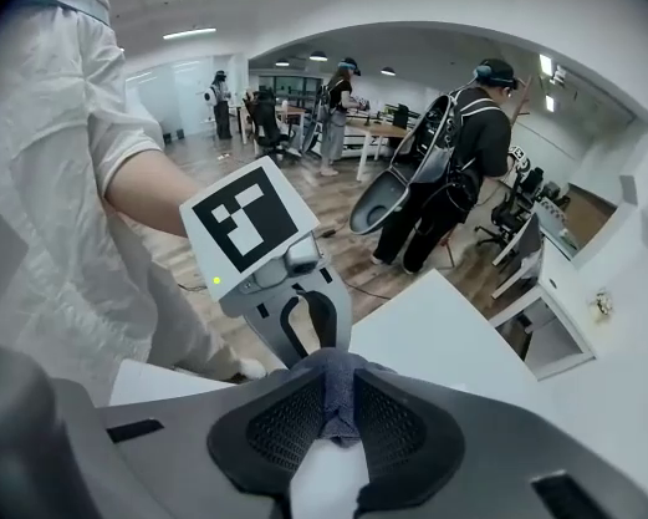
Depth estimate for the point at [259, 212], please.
12.7 centimeters

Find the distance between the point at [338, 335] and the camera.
17.8 centimeters

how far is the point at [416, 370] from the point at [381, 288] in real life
112.8 centimeters

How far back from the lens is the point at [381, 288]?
145.4 centimeters

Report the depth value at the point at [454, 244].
198.5 centimeters

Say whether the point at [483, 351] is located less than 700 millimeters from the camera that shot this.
yes

